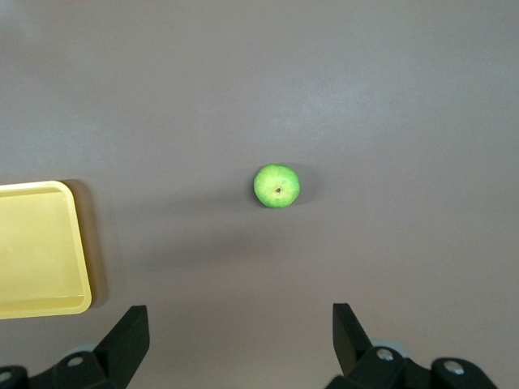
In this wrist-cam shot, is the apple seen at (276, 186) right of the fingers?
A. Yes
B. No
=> A.
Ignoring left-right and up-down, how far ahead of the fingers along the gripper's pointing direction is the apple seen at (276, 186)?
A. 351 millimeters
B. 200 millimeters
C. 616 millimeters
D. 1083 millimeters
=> A.
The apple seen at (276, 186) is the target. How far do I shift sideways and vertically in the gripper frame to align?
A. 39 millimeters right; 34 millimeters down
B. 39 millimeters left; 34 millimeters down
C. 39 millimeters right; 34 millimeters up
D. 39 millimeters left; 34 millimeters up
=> C.
